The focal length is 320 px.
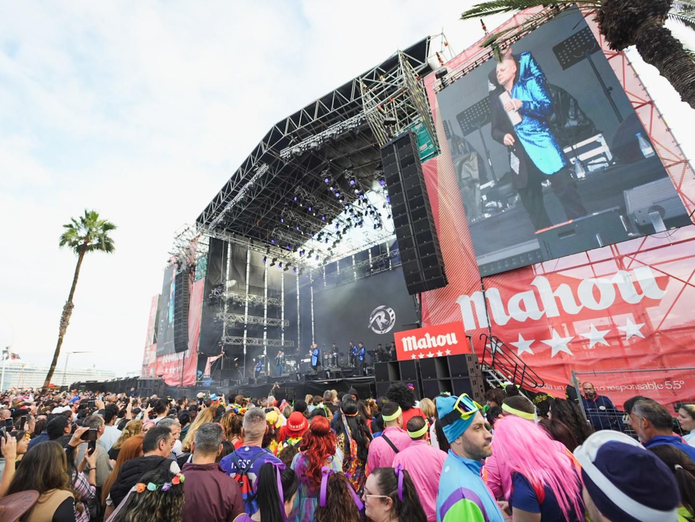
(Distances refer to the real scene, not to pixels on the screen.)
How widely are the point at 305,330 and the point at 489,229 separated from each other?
16988mm

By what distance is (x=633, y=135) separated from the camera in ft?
30.5

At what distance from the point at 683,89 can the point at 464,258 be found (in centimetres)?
690

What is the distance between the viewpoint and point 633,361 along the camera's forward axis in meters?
8.60

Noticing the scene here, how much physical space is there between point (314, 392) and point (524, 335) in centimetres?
855

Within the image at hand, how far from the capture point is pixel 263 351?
2450 centimetres

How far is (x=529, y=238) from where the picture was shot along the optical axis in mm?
10568

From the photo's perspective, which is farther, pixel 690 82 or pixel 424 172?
pixel 424 172

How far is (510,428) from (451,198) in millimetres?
11809

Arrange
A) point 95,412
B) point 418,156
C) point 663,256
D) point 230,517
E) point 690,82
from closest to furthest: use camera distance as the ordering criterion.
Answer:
point 230,517 → point 95,412 → point 690,82 → point 663,256 → point 418,156

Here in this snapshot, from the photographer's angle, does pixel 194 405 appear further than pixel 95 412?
Yes

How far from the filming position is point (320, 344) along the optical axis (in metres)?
22.7

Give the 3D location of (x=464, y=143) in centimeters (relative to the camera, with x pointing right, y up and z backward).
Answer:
(449, 454, -1253)

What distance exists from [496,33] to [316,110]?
8455 millimetres

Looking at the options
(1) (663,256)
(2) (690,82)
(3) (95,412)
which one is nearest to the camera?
(3) (95,412)

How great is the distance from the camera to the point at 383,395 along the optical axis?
942 centimetres

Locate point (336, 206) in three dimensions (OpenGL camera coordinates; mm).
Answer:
(-823, 3813, -22409)

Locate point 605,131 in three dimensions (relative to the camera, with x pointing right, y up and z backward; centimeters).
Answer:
(755, 380, -973)

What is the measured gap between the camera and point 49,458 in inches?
79.1

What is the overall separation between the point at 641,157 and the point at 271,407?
37.4 feet

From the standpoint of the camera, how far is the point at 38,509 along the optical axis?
6.31 feet

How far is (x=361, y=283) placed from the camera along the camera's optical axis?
2149 cm
